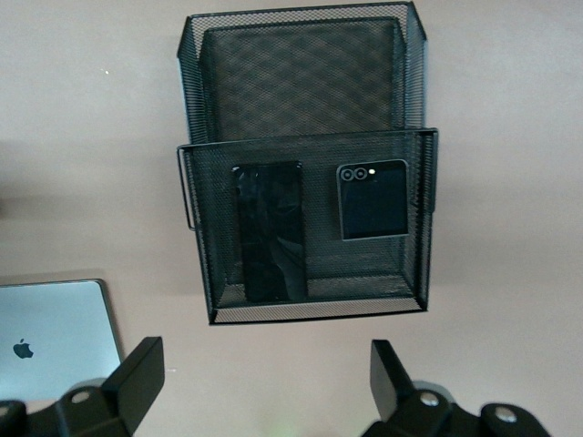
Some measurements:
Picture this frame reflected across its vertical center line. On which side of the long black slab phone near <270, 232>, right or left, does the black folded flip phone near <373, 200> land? left
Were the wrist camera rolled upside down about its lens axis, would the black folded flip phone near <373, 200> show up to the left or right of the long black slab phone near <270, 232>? left
